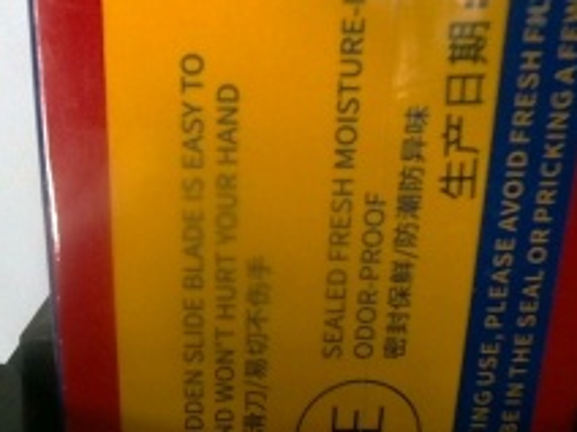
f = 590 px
Prompt: How far back from the lens is the box located at (330, 240)? (Unit: cm)
Response: I'd say 6.6 centimeters.

